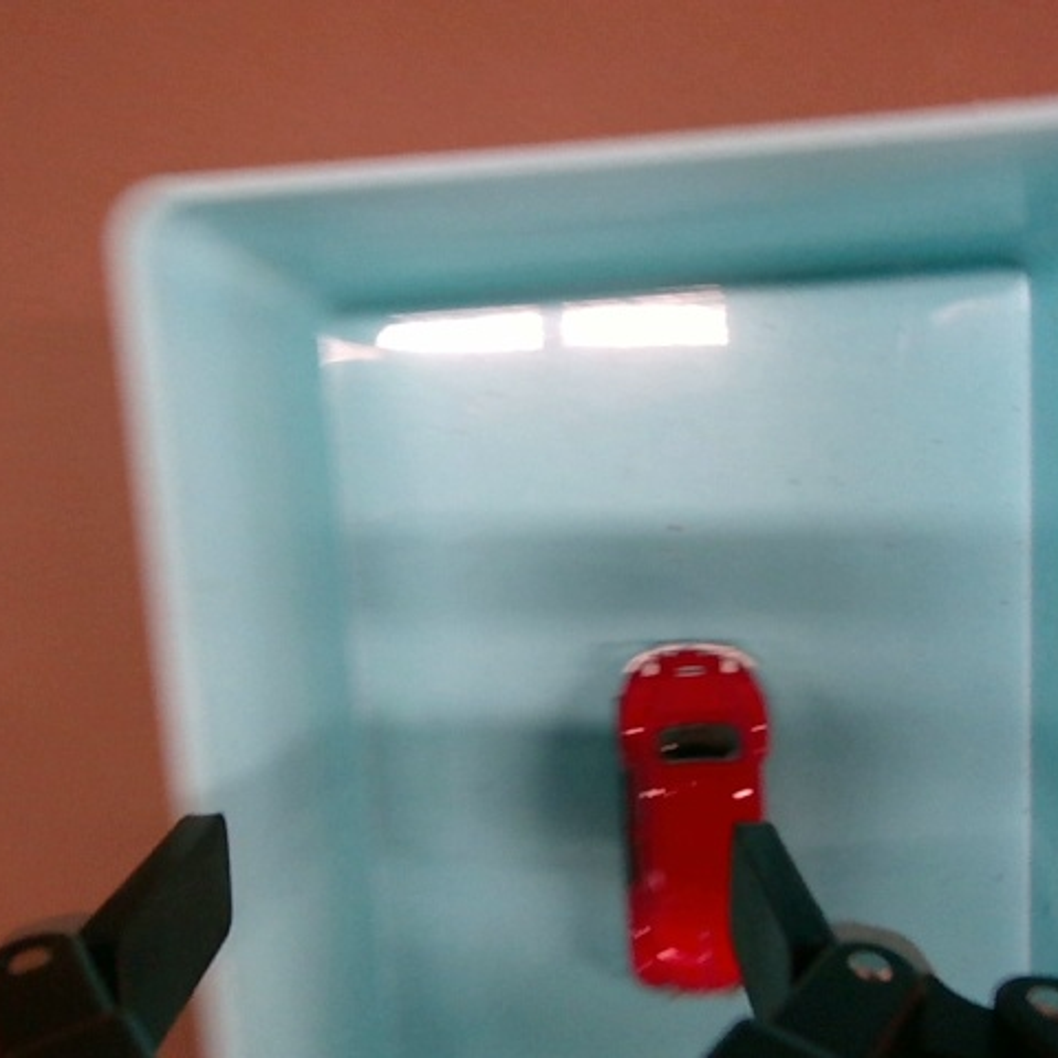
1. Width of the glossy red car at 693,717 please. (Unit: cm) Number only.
3.8
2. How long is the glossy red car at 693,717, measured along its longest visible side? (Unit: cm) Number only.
10.3
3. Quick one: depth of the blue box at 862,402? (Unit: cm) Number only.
27.2
